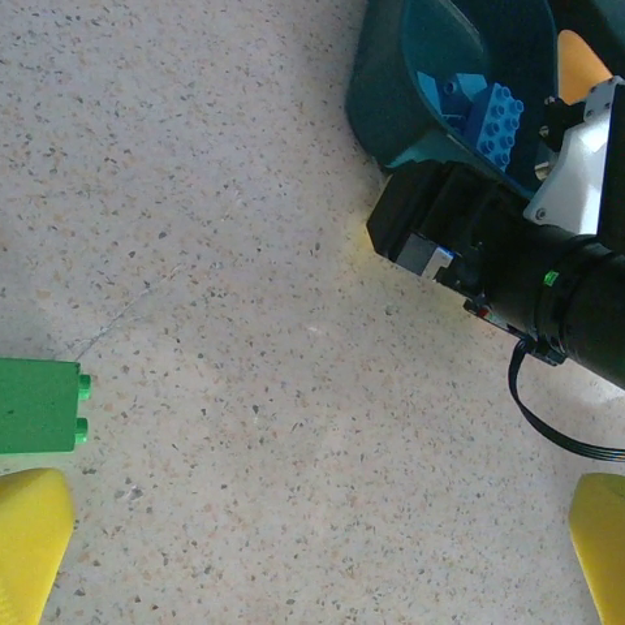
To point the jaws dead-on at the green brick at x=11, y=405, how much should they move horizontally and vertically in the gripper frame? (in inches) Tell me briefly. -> It's 4.0 inches left and 1.2 inches down.
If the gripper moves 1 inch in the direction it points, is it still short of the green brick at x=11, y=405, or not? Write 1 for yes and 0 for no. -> 1
